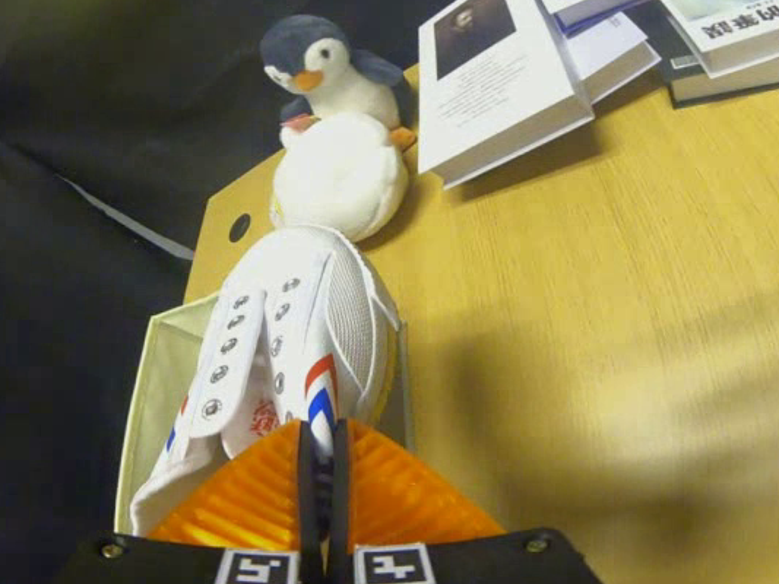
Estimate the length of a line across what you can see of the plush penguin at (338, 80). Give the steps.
Physical span ≈ 15.0 cm
Edges: (273, 80), (405, 82)
Span in pixels = √((405 − 273)² + (82 − 80)²) = 132 px
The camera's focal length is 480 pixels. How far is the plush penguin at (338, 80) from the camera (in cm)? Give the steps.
Depth = focal length × physical span / span in pixels = 480 × 15.0 / 132 = 54.5 cm
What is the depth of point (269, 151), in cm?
93.1
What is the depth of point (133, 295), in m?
1.05
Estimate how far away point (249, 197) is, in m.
0.84
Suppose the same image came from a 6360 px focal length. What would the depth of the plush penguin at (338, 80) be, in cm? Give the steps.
Depth = focal length × physical span / span in pixels = 6360 × 15.0 / 132 = 722.7 cm
